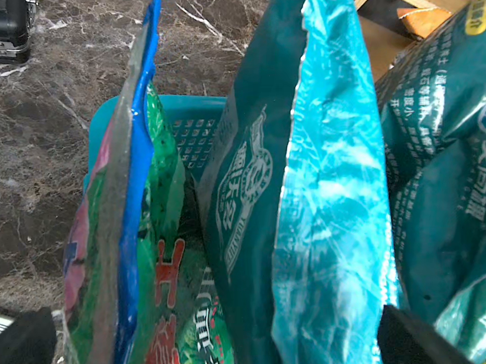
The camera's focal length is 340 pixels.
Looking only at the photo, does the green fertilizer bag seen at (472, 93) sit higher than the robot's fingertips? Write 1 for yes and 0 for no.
1
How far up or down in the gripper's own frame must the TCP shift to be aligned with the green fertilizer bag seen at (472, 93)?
up by 0.027 meters
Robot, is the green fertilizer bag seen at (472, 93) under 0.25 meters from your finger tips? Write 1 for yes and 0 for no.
1
